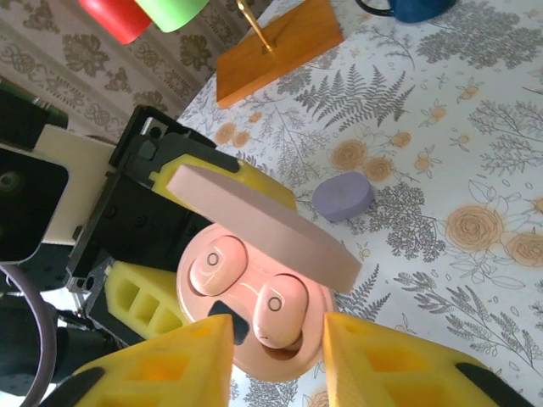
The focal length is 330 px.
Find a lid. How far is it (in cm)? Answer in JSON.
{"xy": [270, 226], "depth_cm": 7.2}
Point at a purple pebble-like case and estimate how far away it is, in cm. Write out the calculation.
Location: (344, 195)
Edge pixels: (314, 206), (371, 187)
Span in the image = √((371 − 314)² + (206 − 187)²) = 60 px
Physical span ≈ 5.9 cm
Distance from the camera = focal length × physical span / span in the image = 330 × 5.9 / 60 = 32.5 cm
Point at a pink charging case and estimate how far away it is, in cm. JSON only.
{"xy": [276, 258], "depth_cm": 7.1}
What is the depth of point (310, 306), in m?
0.098
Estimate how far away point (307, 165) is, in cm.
39.6
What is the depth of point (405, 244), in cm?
29.7
